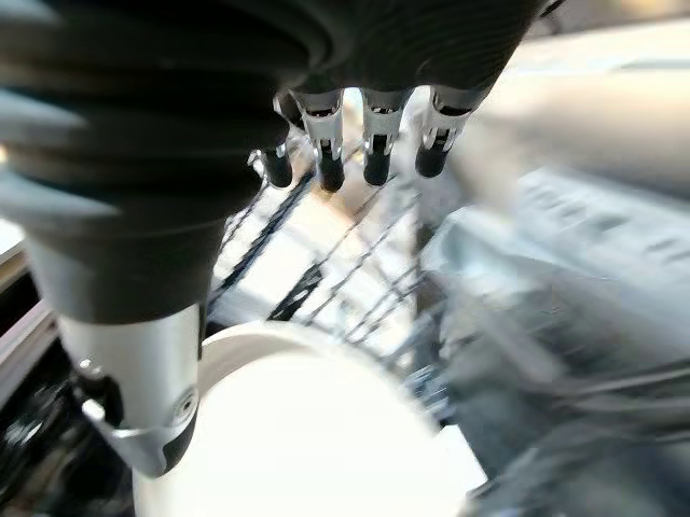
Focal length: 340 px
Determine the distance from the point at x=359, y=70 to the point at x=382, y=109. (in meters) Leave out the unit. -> 0.075
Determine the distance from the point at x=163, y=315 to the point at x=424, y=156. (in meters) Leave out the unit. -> 0.148
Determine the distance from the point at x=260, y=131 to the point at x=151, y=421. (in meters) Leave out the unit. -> 0.085
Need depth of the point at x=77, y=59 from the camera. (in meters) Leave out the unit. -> 0.048
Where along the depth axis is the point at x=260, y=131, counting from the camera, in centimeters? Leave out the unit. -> 6.5
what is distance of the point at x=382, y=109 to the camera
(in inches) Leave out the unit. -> 5.7
